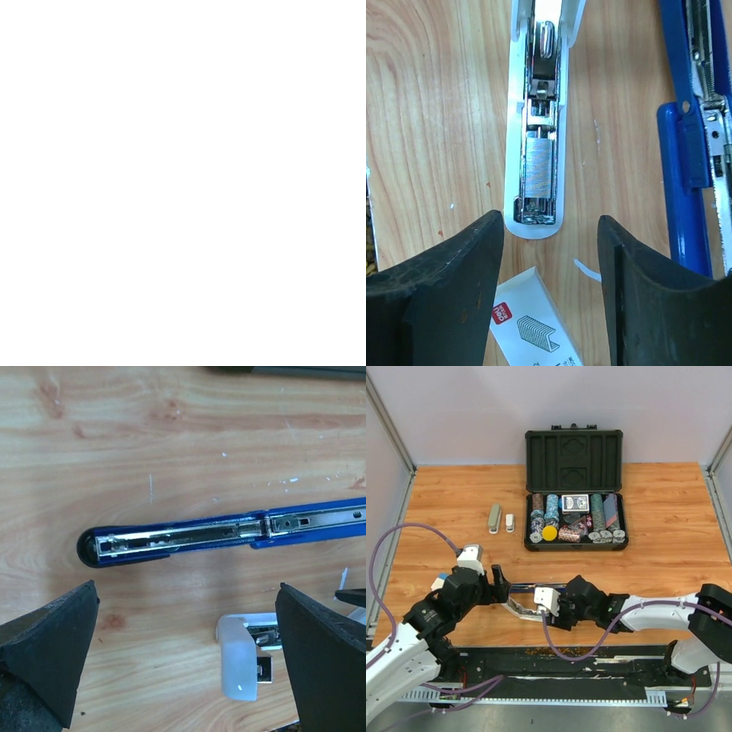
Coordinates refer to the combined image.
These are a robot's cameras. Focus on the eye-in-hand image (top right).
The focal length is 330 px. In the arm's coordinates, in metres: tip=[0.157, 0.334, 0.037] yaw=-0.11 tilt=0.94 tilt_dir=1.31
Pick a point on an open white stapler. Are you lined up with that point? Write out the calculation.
Open white stapler: at (540, 114)
Where the gripper would land if lowered straight down: (549, 220)
Gap right in the picture ≈ -0.004 m
Gap up in the picture ≈ 0.047 m
Picture right, in the arm's axes = (cos(yaw), sin(yaw)) = (cos(-0.11), sin(-0.11)) = (0.994, -0.110)
Picture up, in the arm's axes = (-sin(yaw), cos(yaw)) = (0.110, 0.994)
Move = gap right · picture right + gap up · picture up = -0.004 · (0.994, -0.110) + 0.047 · (0.110, 0.994) = (0.001, 0.047) m
Target = tip + move = (0.157, 0.334) + (0.001, 0.047) = (0.158, 0.381) m
Length of the move = √(0.001² + 0.047²) = 0.047 m
Lined up (within 0.02 m)? 0.047 ≥ 0.02, so no
